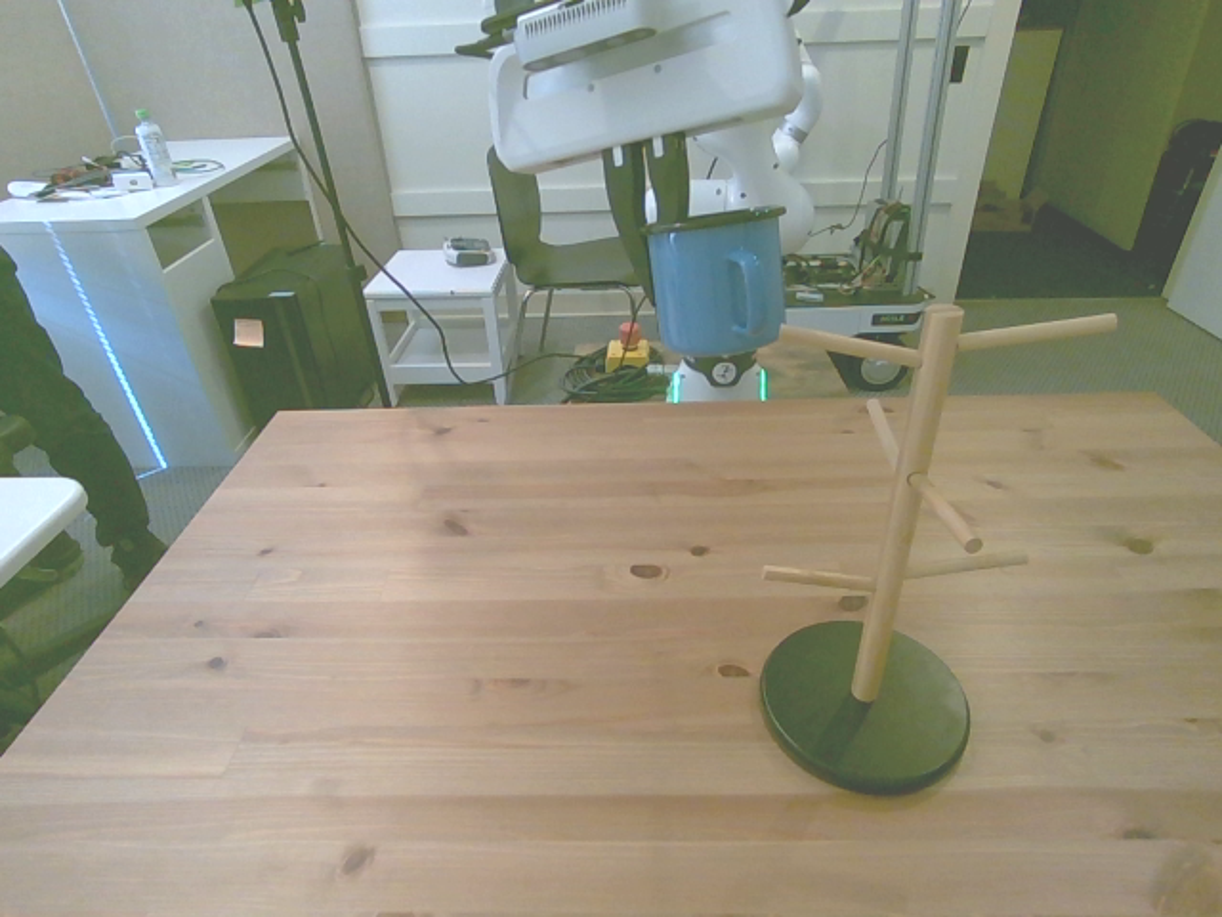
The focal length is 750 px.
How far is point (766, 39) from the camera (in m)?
0.409
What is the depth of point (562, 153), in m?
0.480
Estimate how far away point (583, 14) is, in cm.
44.2
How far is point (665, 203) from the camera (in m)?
0.464
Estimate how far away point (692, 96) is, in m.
0.434
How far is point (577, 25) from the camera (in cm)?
45.5
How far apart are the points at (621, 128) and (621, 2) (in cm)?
6.6
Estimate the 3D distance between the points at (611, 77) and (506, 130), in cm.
8.1
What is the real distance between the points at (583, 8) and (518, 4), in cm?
4.3
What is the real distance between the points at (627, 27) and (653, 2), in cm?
2.1
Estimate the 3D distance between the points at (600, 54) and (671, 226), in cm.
11.0
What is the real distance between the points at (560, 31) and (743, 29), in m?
0.113
